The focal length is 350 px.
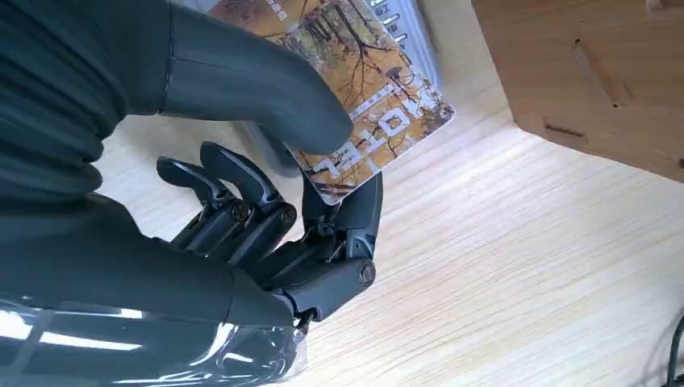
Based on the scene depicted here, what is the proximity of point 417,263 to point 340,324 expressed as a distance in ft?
0.21

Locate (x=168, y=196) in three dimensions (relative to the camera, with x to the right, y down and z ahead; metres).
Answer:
(-0.091, 0.000, 0.181)

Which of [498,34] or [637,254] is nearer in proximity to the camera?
[498,34]

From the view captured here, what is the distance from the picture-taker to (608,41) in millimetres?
109

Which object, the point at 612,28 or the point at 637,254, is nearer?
the point at 612,28

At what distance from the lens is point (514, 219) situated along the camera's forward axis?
215 millimetres

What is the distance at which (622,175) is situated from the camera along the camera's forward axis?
0.706ft

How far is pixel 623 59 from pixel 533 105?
0.06 meters

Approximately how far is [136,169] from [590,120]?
206mm

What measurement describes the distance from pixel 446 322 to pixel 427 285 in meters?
0.04

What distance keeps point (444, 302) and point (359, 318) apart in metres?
0.06

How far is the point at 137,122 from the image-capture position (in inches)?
6.56

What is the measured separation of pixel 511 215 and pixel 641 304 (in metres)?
0.15

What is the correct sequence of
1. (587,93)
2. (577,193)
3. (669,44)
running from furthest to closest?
(577,193), (587,93), (669,44)

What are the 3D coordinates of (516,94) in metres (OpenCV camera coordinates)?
(0.088, -0.051, 0.176)

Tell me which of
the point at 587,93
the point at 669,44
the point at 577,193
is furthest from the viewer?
the point at 577,193

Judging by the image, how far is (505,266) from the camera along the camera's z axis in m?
0.23

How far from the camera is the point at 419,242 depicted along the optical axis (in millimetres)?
210

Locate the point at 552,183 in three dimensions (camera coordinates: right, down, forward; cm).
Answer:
(12.6, -0.8, 20.9)

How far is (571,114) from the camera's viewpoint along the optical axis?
0.473 ft

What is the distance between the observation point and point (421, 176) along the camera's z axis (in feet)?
0.64

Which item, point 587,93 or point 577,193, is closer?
point 587,93

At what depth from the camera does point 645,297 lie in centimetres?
26.3
